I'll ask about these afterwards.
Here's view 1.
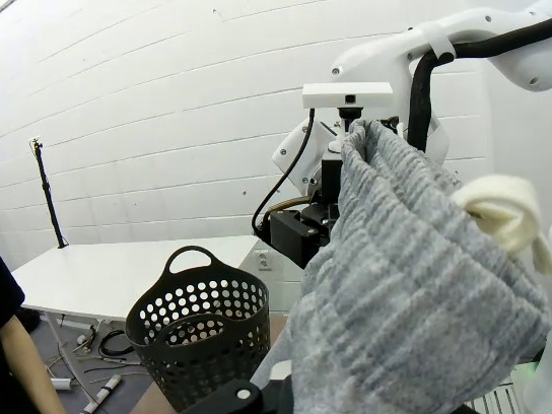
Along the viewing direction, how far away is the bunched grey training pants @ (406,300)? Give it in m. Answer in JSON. {"result_m": 0.07}
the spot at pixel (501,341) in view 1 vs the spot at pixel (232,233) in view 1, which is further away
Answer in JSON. {"result": "spot at pixel (232,233) in view 1"}
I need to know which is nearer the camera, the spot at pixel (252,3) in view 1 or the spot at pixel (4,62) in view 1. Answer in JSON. {"result": "spot at pixel (252,3) in view 1"}
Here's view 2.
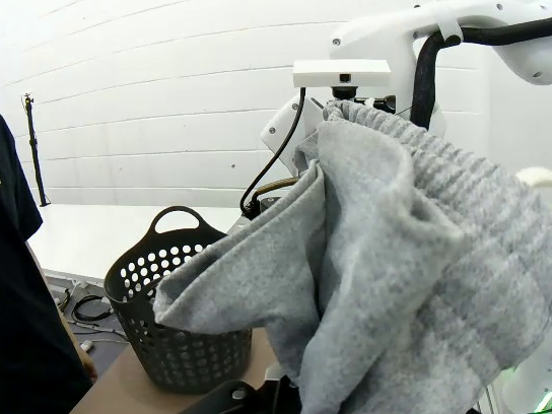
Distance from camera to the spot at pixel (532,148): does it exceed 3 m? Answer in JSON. {"result": false}
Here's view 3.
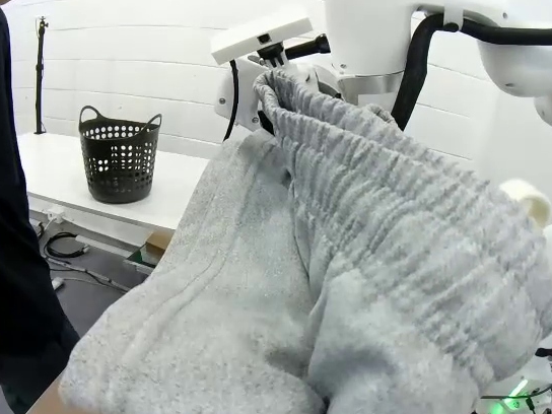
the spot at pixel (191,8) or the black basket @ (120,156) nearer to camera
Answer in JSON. {"result": "black basket @ (120,156)"}
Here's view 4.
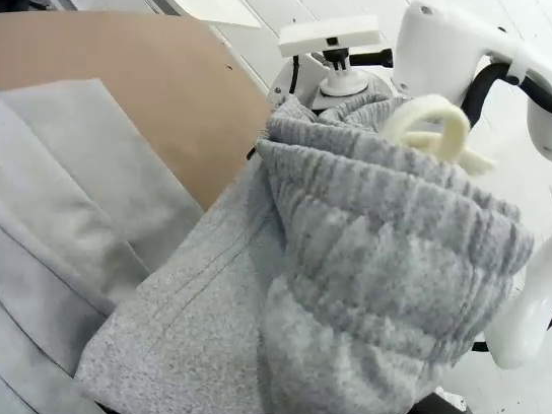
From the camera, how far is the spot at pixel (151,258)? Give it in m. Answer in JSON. {"result_m": 0.28}
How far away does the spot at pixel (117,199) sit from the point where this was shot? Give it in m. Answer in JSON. {"result_m": 0.28}
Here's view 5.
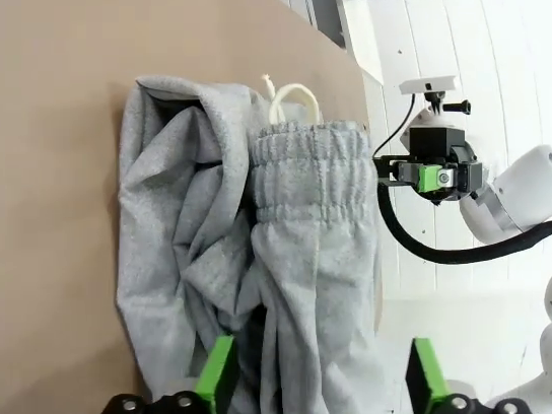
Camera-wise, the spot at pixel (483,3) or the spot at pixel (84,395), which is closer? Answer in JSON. {"result": "spot at pixel (84,395)"}
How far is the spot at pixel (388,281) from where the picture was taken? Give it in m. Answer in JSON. {"result_m": 1.82}
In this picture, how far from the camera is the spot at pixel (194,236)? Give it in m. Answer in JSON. {"result_m": 0.16}
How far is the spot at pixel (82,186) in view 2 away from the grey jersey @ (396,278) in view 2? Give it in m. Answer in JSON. {"result_m": 2.29}
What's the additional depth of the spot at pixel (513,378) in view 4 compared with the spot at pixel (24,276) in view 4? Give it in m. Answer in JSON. {"result_m": 1.38}
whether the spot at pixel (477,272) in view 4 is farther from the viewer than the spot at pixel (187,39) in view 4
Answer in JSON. {"result": false}
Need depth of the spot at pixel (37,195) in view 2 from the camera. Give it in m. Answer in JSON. {"result_m": 2.11}
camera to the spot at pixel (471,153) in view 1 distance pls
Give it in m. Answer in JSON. {"result_m": 1.51}
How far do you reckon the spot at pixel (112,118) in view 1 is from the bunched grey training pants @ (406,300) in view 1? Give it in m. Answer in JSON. {"result_m": 2.08}
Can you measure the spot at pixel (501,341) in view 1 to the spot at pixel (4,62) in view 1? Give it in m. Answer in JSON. {"result_m": 2.86}
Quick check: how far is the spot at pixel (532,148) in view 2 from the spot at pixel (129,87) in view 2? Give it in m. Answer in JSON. {"result_m": 2.01}
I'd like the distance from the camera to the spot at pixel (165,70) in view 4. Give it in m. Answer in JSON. {"result_m": 0.46}
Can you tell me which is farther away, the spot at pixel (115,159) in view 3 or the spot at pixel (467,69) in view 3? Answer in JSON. {"result": "spot at pixel (467,69) in view 3"}
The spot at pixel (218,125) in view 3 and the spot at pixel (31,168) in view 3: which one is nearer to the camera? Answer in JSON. {"result": "spot at pixel (31,168) in view 3"}
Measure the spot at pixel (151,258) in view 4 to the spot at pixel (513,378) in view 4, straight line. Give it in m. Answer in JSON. {"result_m": 2.11}
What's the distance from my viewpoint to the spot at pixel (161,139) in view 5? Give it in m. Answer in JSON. {"result_m": 0.15}
